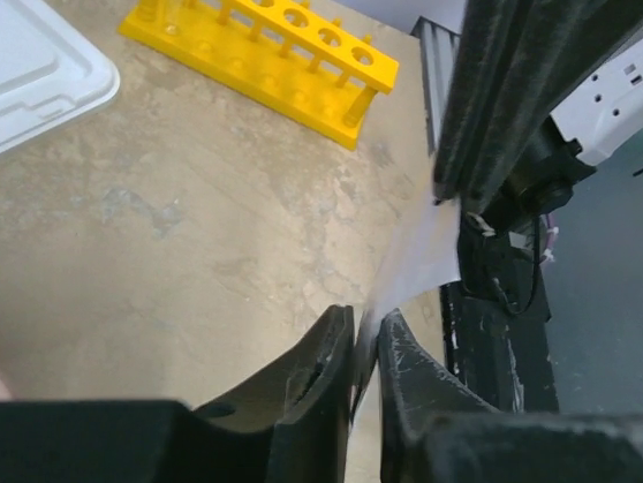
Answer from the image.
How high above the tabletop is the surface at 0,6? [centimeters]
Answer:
1.8
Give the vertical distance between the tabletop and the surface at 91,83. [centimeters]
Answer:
1.8
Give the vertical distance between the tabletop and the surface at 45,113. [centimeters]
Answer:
1.5
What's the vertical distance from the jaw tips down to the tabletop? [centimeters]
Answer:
23.0
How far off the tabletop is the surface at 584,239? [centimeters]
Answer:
0.0
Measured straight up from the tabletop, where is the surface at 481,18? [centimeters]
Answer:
31.8
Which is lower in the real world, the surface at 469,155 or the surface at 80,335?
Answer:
surface at 80,335
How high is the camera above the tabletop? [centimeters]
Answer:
35.7
